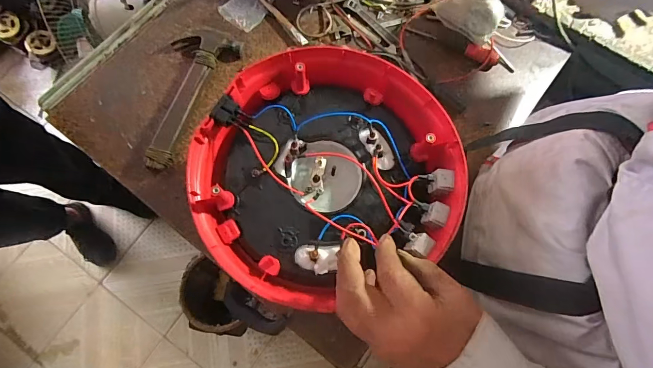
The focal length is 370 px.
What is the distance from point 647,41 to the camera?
60.2 cm

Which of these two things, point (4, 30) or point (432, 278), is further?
point (4, 30)

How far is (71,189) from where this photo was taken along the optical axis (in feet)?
3.33

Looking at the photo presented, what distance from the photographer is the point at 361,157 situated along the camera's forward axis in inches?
15.47

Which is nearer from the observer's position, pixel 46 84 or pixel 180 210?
pixel 180 210

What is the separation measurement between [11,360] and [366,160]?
4.700ft

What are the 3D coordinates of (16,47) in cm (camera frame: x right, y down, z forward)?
(-124.9, -55.0, 147.3)

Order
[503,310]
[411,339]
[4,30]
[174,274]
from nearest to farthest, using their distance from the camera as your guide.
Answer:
[411,339] < [503,310] < [174,274] < [4,30]

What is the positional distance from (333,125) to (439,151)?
0.391ft

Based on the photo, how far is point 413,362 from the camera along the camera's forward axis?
26.6cm

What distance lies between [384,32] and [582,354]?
1.700 feet

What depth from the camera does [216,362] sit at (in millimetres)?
1169

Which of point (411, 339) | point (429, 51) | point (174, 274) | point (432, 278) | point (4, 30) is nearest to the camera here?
point (411, 339)

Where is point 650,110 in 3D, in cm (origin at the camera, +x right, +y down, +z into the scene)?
(29.8, -6.7, 33.6)

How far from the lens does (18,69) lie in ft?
4.95

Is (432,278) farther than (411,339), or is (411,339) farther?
(432,278)

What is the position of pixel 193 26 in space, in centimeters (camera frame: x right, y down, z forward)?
(-22.4, -26.5, 61.7)

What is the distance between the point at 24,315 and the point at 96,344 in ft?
0.88

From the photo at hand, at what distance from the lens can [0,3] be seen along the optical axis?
145.0cm

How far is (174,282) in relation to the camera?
126.5 cm

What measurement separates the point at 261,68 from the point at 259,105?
1.56 inches

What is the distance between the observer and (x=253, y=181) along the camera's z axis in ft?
1.27

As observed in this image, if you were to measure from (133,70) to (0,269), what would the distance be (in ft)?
3.67
